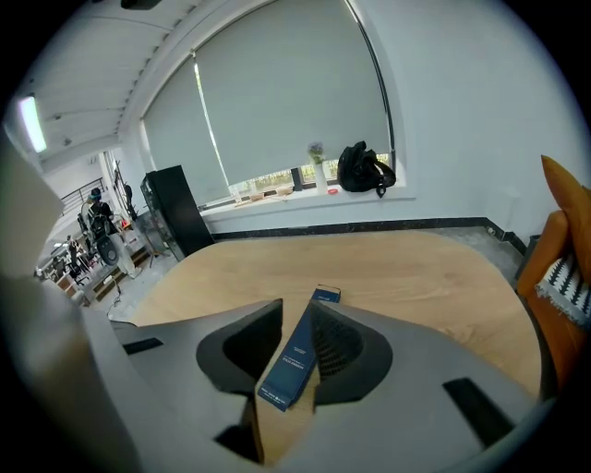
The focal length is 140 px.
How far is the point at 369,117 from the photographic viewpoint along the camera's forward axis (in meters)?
0.84

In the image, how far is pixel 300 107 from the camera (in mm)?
935

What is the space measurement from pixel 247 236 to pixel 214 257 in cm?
117.4

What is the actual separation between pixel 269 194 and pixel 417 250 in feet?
4.82

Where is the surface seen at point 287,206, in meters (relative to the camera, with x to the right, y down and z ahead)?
(-0.067, -0.233, 1.232)

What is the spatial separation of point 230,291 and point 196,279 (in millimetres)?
164

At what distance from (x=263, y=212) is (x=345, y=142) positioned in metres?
0.97

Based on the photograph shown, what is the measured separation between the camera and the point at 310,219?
123.6 centimetres

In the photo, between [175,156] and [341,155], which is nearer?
[341,155]

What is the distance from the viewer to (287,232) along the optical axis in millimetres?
1382

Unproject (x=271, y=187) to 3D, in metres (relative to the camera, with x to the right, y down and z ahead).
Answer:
(-0.279, -0.515, 1.558)

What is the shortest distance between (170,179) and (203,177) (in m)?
0.57

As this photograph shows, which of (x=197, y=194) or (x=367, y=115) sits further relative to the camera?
(x=197, y=194)

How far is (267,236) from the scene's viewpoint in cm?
149.2

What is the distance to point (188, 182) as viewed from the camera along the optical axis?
1697 millimetres

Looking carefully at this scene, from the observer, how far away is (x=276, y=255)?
1.236 feet

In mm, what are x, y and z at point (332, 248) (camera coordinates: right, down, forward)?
(95, 42, 343)

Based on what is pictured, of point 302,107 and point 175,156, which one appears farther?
point 175,156

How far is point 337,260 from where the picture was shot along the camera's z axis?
30.2cm

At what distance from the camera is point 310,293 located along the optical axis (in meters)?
0.25

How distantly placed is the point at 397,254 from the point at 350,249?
0.11m

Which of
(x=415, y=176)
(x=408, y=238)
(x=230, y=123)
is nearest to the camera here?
(x=408, y=238)

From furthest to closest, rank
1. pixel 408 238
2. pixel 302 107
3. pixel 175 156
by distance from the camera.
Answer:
pixel 175 156
pixel 302 107
pixel 408 238
